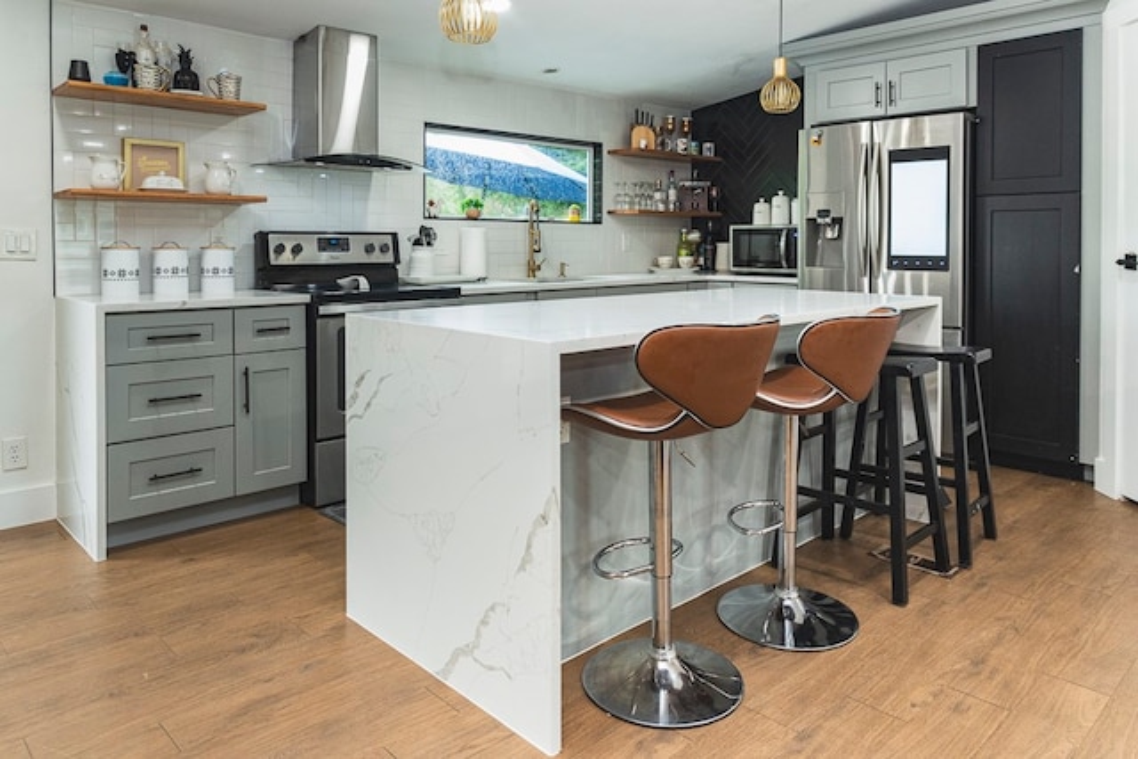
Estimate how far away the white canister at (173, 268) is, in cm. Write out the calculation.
Endpoints: (170, 242), (170, 301)
True span ≈ 25.1 cm
Apparent span = 301 - 242 = 59 px
Focal length ≈ 860 px
Depth = focal length · true span / apparent span = 860 · 25.1 / 59 = 365.9 cm
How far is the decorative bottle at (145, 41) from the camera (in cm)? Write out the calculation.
Endpoints: (141, 23), (147, 64)
True span ≈ 17.6 cm
Apparent span = √((147 - 141)² + (64 - 23)²) = 41 px
Depth = focal length · true span / apparent span = 860 · 17.6 / 41 = 369.2 cm
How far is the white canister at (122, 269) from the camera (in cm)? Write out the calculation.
Endpoints: (119, 242), (119, 302)
True span ≈ 24.1 cm
Apparent span = 302 - 242 = 60 px
Depth = focal length · true span / apparent span = 860 · 24.1 / 60 = 345.4 cm
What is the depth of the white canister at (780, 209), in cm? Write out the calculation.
Endpoints: (780, 189), (780, 225)
True span ≈ 23.8 cm
Apparent span = 225 - 189 = 36 px
Depth = focal length · true span / apparent span = 860 · 23.8 / 36 = 568.6 cm
